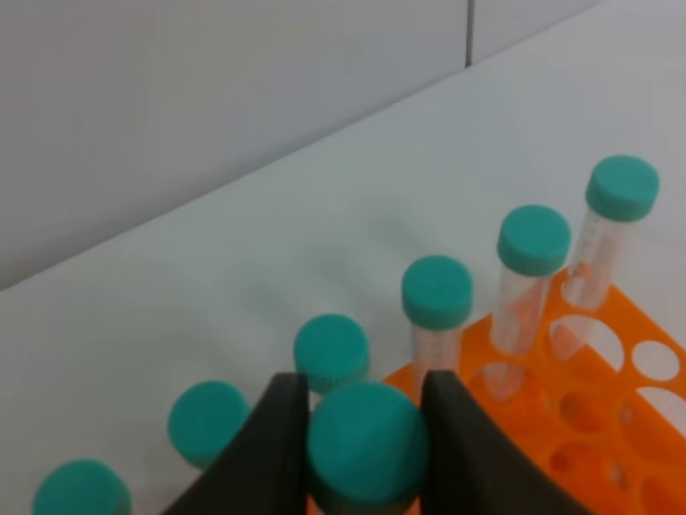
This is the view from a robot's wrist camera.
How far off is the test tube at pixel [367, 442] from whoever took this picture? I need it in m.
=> roughly 0.104 metres
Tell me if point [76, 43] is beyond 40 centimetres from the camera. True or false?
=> false
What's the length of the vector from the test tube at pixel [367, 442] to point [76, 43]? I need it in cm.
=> roughly 29.5 centimetres
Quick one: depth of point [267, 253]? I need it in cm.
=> roughly 38.6 centimetres
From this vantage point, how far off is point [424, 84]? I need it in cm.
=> roughly 47.8 centimetres
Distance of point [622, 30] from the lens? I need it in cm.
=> roughly 50.6 centimetres
